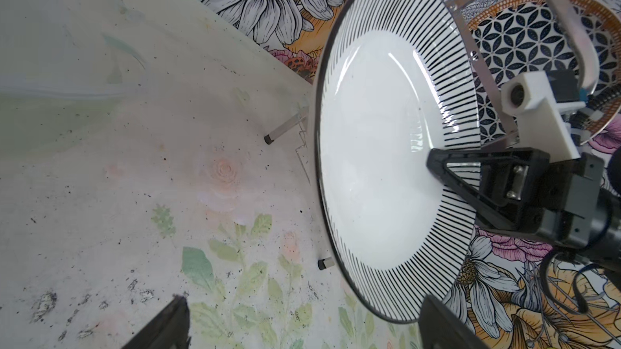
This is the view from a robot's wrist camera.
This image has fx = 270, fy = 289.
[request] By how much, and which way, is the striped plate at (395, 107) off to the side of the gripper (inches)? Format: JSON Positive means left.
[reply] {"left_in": -2.9}
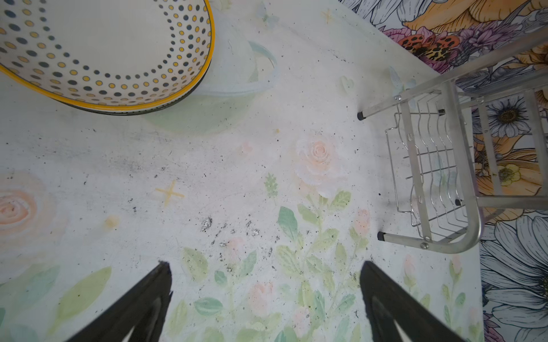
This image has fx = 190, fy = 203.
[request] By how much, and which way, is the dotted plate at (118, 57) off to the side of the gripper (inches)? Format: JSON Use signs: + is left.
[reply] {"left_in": 6.3}
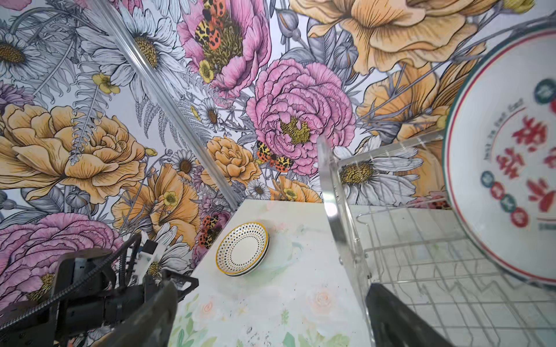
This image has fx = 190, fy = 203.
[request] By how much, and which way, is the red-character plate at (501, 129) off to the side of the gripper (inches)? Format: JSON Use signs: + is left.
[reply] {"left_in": -9.3}
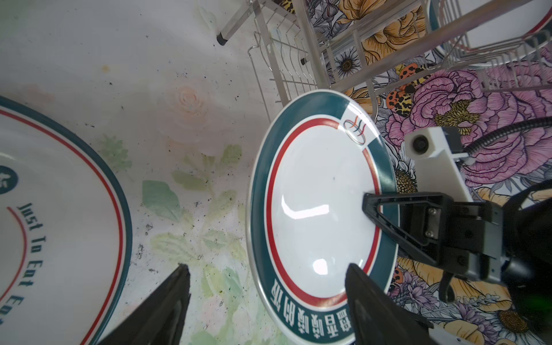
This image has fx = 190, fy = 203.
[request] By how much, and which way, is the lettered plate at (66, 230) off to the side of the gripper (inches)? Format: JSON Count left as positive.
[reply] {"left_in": 5.9}
